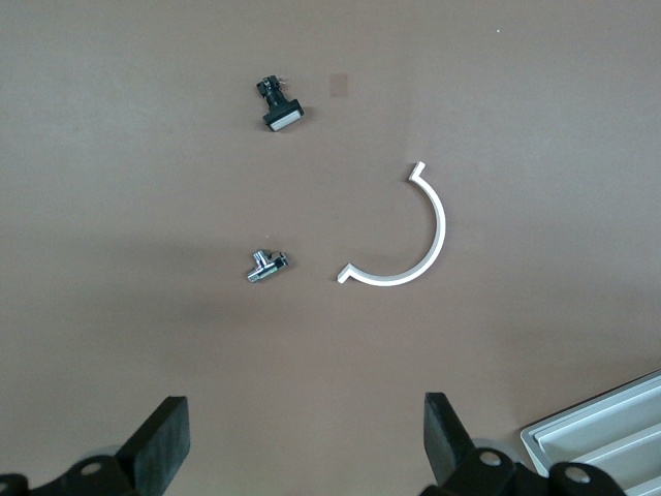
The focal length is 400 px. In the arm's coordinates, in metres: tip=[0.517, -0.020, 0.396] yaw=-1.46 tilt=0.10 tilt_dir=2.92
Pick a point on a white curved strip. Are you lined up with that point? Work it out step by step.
White curved strip: at (349, 271)
Where the gripper would land: (335, 245)
Gap right in the image ≈ 0.020 m
Gap up in the image ≈ -0.031 m
Image right, in the arm's axes = (cos(yaw), sin(yaw)) = (cos(-1.46), sin(-1.46)) = (0.111, -0.994)
Image up, in the arm's axes = (-sin(yaw), cos(yaw)) = (0.994, 0.111)
Move = gap right × image right + gap up × image up = 0.020 × (0.111, -0.994) + (-0.031) × (0.994, 0.111) = (-0.029, -0.023) m
Target = tip + move = (0.517, -0.020) + (-0.029, -0.023) = (0.488, -0.043) m
Length of the move = √((-0.029)² + (-0.023)²) = 0.037 m
Lined up (within 0.02 m)? 0.037 ≥ 0.02, so no
